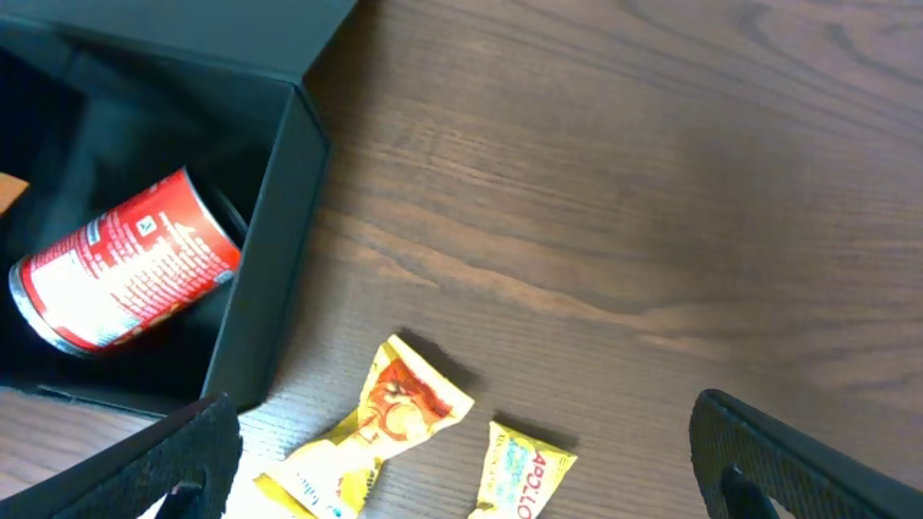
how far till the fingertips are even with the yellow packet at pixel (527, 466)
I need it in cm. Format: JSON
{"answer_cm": 12.5}
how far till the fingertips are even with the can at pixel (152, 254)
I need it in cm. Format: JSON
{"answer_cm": 14.7}
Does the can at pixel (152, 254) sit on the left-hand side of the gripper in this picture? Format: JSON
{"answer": true}
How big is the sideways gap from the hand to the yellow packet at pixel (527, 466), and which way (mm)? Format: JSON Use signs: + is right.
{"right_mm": 40}
